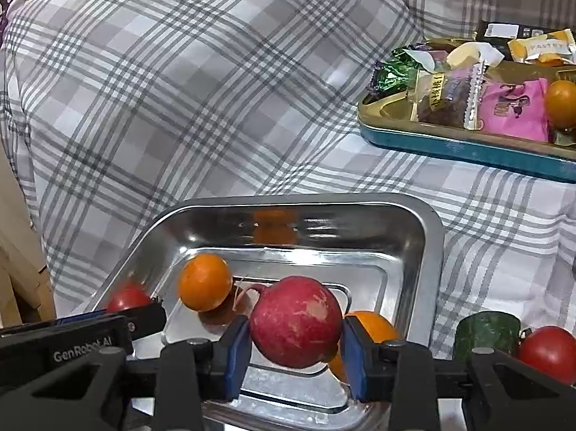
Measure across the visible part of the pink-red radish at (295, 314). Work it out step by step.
Actual size: about 3.1 cm
Opposite edges: (295, 275), (295, 368)
Size in pixels = 368 - 275 = 93 px
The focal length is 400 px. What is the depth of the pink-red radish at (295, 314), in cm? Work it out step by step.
Distance = focal length * actual size / size in pixels = 400 * 3.1 / 93 = 13.3 cm
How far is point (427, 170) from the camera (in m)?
0.33
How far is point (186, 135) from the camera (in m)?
0.38
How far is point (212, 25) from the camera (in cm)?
36.9
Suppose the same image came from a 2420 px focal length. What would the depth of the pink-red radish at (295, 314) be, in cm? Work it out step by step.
Distance = focal length * actual size / size in pixels = 2420 * 3.1 / 93 = 80.7 cm
